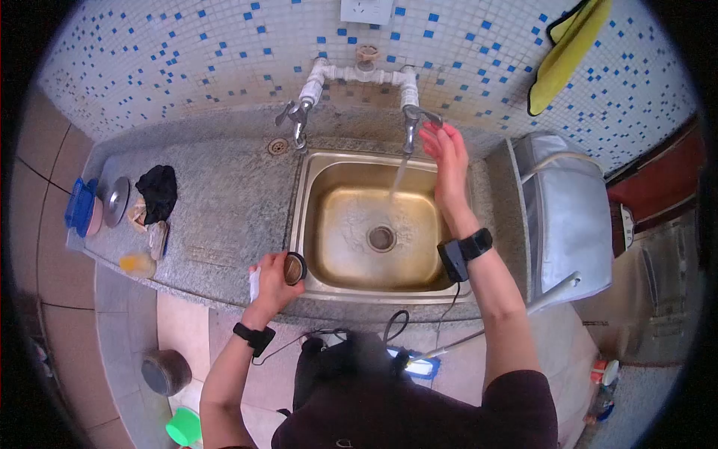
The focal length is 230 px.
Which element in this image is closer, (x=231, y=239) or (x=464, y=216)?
(x=464, y=216)

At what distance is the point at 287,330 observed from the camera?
1.32 meters

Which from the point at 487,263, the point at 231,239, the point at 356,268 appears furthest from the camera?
the point at 356,268

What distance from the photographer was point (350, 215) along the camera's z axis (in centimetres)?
86.8

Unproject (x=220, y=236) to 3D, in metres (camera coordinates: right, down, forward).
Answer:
(-0.452, 0.048, 0.623)

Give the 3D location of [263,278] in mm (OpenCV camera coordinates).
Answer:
(-196, 113, 411)

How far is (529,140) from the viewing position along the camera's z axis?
1.931ft

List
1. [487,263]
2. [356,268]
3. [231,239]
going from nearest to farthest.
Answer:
[487,263] < [231,239] < [356,268]

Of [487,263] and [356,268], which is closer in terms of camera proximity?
[487,263]

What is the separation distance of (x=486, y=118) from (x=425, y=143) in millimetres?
353

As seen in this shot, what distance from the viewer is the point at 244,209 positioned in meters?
0.65

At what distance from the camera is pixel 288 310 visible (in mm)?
572

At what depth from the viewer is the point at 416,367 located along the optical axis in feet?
4.14

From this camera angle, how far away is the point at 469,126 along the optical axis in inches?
24.39

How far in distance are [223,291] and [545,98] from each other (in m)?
1.03

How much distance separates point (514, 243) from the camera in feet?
1.92

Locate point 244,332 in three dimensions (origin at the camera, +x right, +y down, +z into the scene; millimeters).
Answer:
(-202, 187, 316)

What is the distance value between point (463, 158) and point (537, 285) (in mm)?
470

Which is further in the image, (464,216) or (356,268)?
(356,268)

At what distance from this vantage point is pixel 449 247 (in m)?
0.33

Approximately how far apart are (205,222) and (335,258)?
474 mm

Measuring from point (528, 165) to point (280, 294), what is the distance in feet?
2.50

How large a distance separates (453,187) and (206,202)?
2.458 ft
